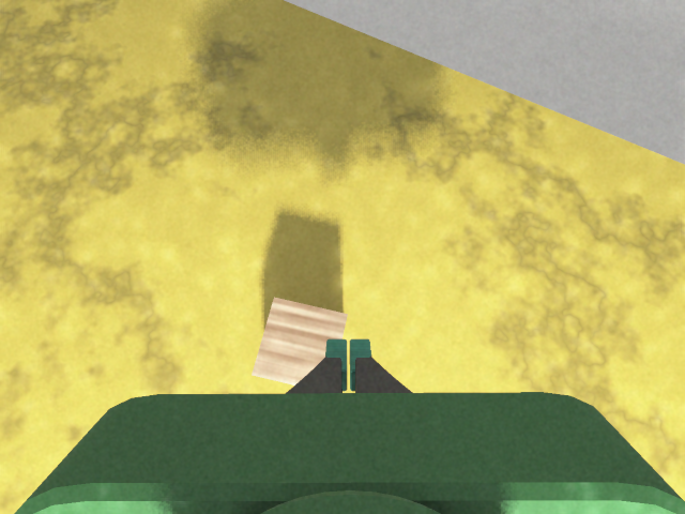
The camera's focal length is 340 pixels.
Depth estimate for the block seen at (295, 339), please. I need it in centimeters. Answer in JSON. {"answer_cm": 16.9}
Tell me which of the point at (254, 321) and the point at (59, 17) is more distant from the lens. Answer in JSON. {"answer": "point at (59, 17)"}
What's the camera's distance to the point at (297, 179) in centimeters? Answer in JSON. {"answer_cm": 24.1}
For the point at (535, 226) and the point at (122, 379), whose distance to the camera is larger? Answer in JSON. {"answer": "point at (535, 226)"}
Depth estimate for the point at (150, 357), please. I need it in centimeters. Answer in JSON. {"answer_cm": 20.0}
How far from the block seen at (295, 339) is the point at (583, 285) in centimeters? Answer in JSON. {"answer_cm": 19.2}
